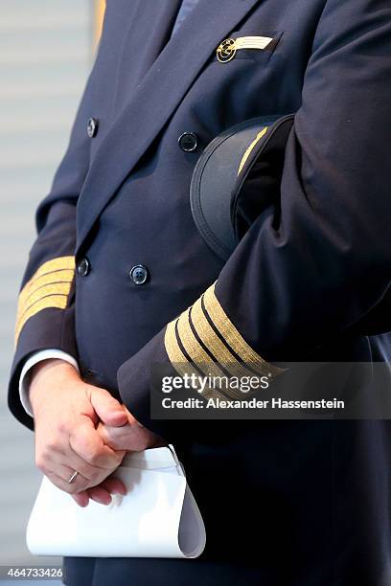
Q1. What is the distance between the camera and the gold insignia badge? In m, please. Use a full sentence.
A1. The depth of the gold insignia badge is 1.66m.

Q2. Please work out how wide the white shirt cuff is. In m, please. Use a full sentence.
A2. The width of the white shirt cuff is 0.08m.

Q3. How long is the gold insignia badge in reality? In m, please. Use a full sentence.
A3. The estimate for the length of the gold insignia badge is 0.07m.

